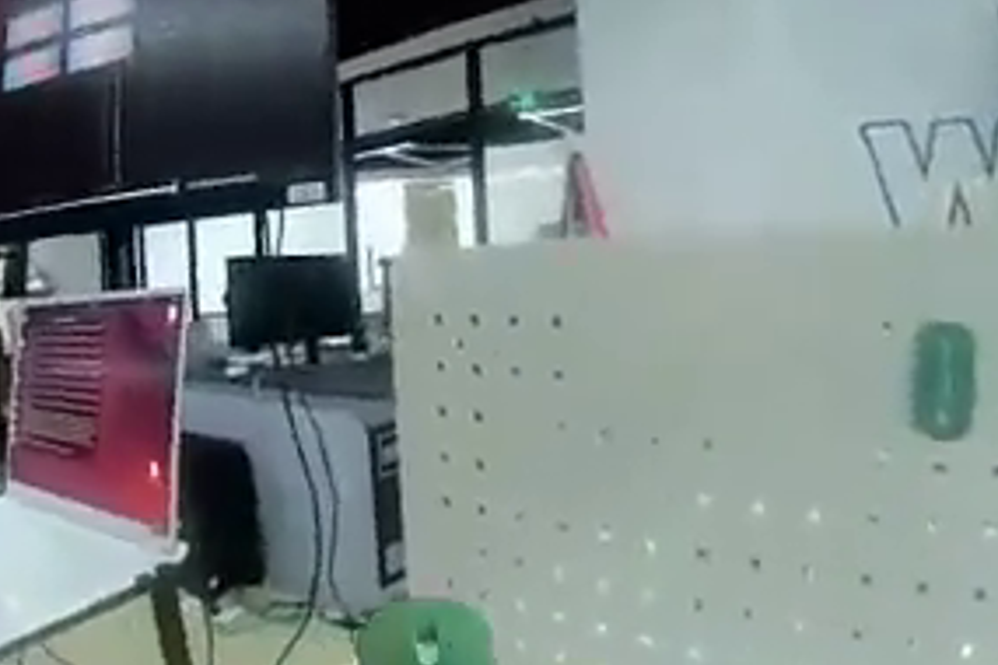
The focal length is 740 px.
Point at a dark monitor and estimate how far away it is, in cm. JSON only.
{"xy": [285, 302], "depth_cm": 303.6}
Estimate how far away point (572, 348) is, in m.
0.348
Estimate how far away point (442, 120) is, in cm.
436.7
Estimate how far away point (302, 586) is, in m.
2.592
